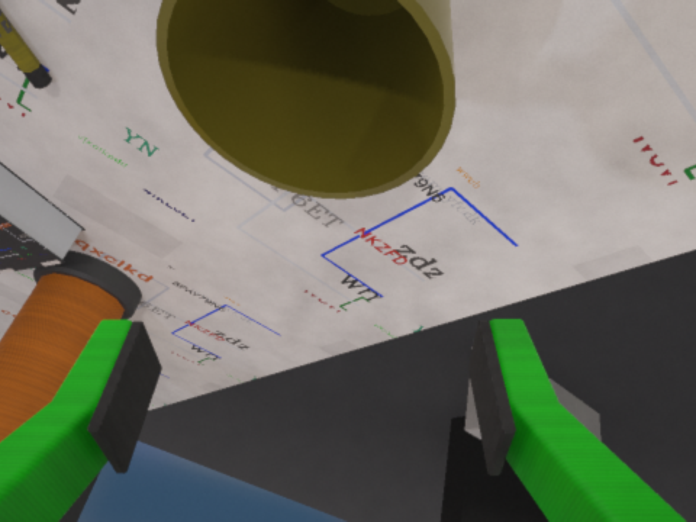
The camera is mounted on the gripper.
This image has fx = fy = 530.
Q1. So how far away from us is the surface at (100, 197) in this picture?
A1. The camera is 14.6 inches from the surface at (100, 197).

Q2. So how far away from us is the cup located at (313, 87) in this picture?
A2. The camera is 7.7 inches from the cup located at (313, 87).

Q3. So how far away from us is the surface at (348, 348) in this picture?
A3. The camera is 19.1 inches from the surface at (348, 348).

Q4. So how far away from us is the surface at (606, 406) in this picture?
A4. The camera is 79.0 inches from the surface at (606, 406).

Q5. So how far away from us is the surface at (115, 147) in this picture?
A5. The camera is 12.7 inches from the surface at (115, 147).

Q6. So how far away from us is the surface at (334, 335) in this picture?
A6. The camera is 18.5 inches from the surface at (334, 335).

